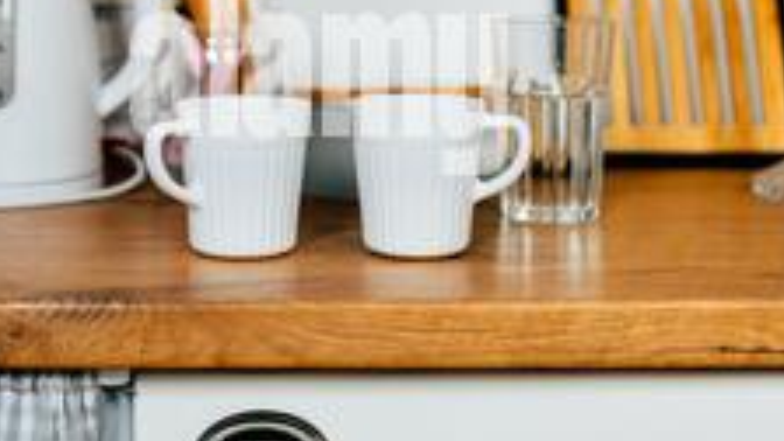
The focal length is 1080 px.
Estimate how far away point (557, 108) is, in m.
0.747
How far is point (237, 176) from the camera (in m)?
0.624
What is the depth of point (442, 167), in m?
0.618
